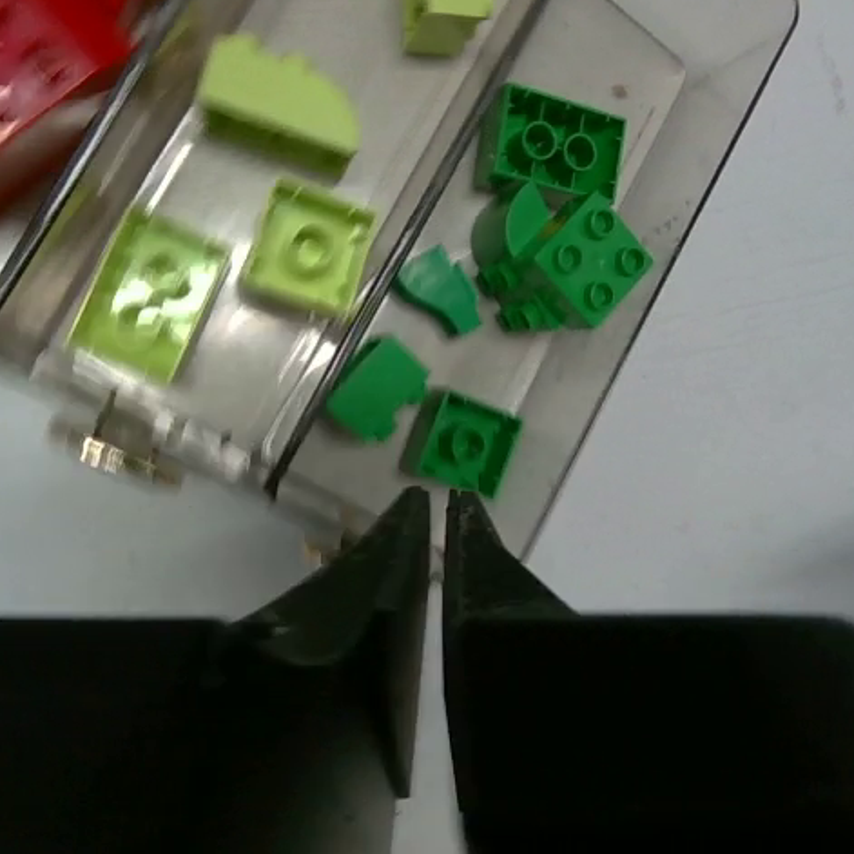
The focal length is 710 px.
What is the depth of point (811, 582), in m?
0.332
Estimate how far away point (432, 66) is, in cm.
25.7
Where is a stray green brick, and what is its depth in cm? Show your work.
Position in the image: (461, 445)
Edges: (415, 426), (508, 463)
Size in pixels = sqrt((508 - 415)^2 + (463 - 426)^2) = 100 px
Physical size ≈ 3.5 cm
Depth = focal length * physical size / size in pixels = 710 * 3.5 / 100 = 24.9 cm
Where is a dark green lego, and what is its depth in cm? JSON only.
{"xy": [541, 138], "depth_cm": 25.3}
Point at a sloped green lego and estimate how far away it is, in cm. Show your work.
Position in the image: (145, 305)
Edges: (119, 363), (180, 226)
Size in pixels = sqrt((180 - 119)^2 + (363 - 226)^2) = 150 px
Physical size ≈ 4.5 cm
Depth = focal length * physical size / size in pixels = 710 * 4.5 / 150 = 21.3 cm
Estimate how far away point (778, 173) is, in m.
0.309
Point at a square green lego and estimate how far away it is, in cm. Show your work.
Position in the image: (307, 256)
Edges: (293, 303), (329, 194)
Size in pixels = sqrt((329 - 293)^2 + (303 - 194)^2) = 115 px
Physical size ≈ 3.3 cm
Depth = focal length * physical size / size in pixels = 710 * 3.3 / 115 = 20.4 cm
